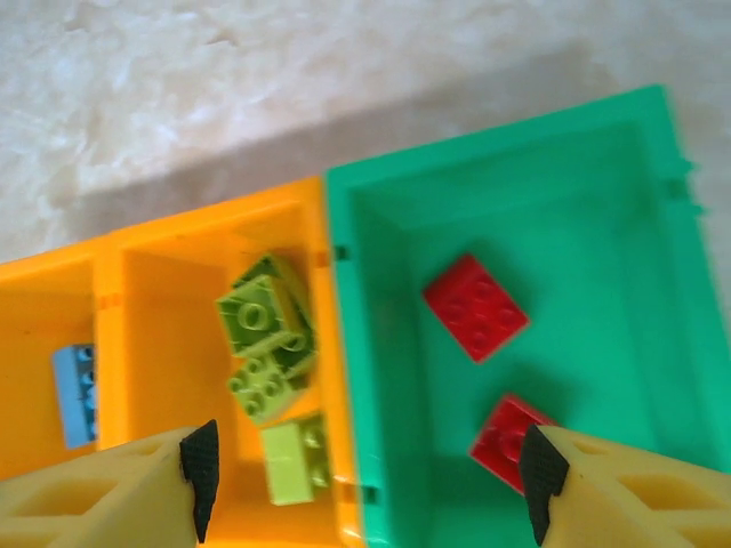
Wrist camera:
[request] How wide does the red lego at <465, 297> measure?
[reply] 3.1 centimeters
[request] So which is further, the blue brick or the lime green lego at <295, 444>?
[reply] the blue brick
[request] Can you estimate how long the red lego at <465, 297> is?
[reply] 4.4 centimeters
